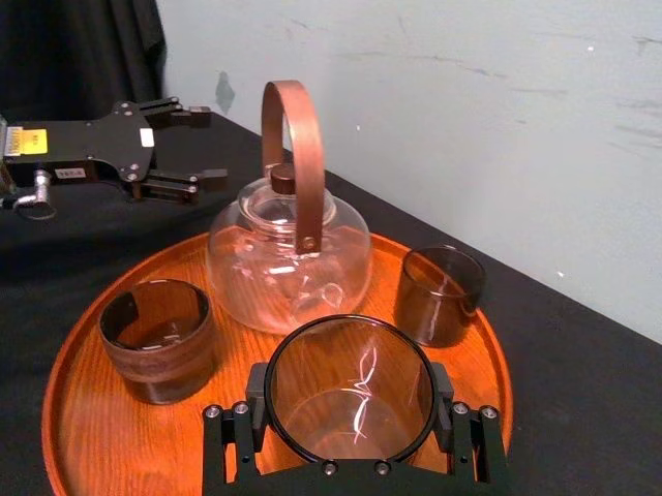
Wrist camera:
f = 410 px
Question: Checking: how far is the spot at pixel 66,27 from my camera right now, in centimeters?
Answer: approximately 82.3 cm

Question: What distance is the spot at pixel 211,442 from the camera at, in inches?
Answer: approximately 5.6 in

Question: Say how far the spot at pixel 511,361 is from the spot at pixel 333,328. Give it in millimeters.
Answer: approximately 209 mm

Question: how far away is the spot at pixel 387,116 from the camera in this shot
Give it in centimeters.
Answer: approximately 50.5 cm

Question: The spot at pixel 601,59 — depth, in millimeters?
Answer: approximately 322 mm

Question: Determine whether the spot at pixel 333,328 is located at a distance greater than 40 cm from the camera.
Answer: no

